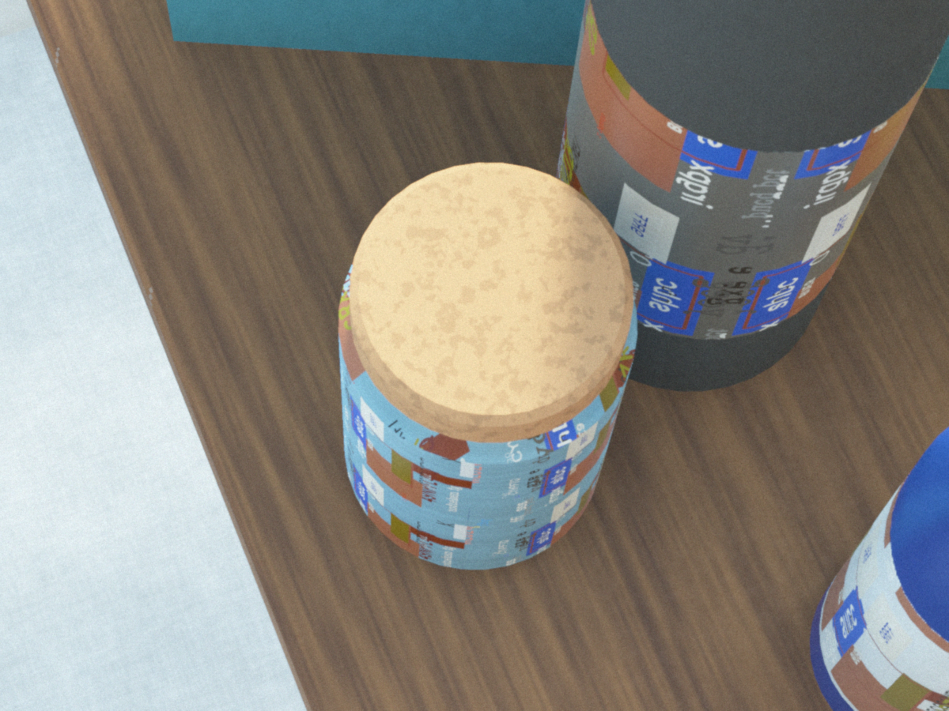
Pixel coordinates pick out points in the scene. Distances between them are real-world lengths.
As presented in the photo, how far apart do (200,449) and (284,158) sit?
93.8 centimetres

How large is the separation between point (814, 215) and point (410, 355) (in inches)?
3.79

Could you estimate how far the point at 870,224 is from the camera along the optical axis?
25.29 inches

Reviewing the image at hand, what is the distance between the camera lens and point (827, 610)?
0.579 metres

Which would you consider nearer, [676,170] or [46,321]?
[676,170]

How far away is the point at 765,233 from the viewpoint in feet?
1.716

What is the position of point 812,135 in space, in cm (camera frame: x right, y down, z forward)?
(6.9, -4.5, 47.6)

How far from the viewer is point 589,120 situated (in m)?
0.524

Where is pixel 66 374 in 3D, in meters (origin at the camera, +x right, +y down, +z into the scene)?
(-0.275, 0.012, 1.579)

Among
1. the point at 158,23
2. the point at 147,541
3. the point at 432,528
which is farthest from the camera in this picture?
the point at 147,541

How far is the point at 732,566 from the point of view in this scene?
0.608 m

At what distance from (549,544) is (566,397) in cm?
10.7

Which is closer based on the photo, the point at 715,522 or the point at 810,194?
the point at 810,194

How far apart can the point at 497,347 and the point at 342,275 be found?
13.7cm

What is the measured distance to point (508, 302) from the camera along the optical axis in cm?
50.6

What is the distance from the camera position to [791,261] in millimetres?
544

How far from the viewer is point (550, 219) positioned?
1.683 ft
